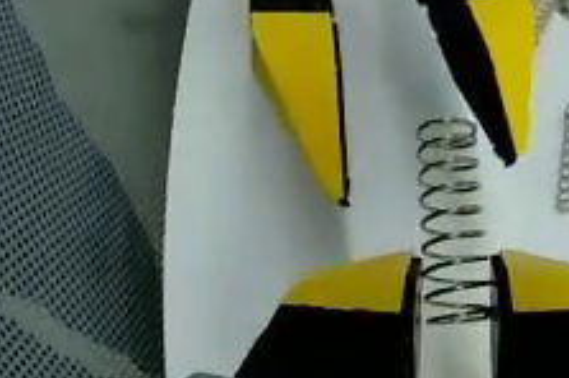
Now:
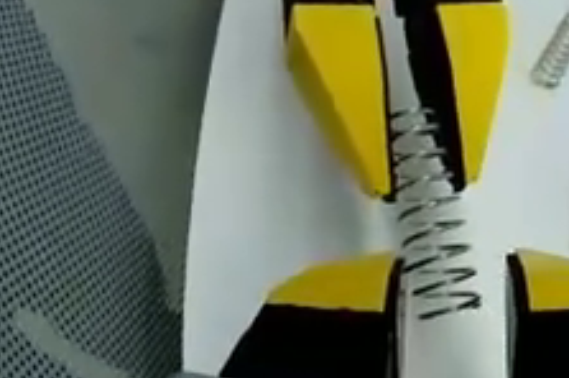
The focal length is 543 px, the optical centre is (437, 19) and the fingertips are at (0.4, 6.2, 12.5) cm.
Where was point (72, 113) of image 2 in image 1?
[50, 90]
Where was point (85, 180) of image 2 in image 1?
[64, 156]
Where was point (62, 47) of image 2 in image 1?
[39, 25]
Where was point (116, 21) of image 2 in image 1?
[97, 0]
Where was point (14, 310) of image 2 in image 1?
out of view
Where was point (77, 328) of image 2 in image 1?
[62, 306]
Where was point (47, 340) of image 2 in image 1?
[32, 320]
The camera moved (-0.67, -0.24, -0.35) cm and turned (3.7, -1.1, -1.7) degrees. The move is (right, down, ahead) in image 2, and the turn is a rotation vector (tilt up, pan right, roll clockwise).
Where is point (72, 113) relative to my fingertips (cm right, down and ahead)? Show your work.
Same point in image 1: (50, 90)
Lens distortion: too large to triangulate
Depth ≈ 19.8 cm
Right of the camera ≈ -16.2 cm
Down from the camera ≈ 4.2 cm
Offset = (right, down, depth) − fingertips = (-16.2, 4.2, 19.8) − (0.4, 6.2, 12.5) = (-16.6, -2.0, 7.3) cm
Is that point where the fingertips would close? no
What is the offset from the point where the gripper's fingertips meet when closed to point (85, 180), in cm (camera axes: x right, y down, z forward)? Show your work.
Same point in image 1: (64, 156)
Lens distortion: too large to triangulate
Depth ≈ 19.2 cm
Right of the camera ≈ -15.3 cm
Down from the camera ≈ 7.0 cm
Offset = (right, down, depth) − fingertips = (-15.3, 7.0, 19.2) − (0.4, 6.2, 12.5) = (-15.7, 0.8, 6.7) cm
Is that point where the fingertips would close? no
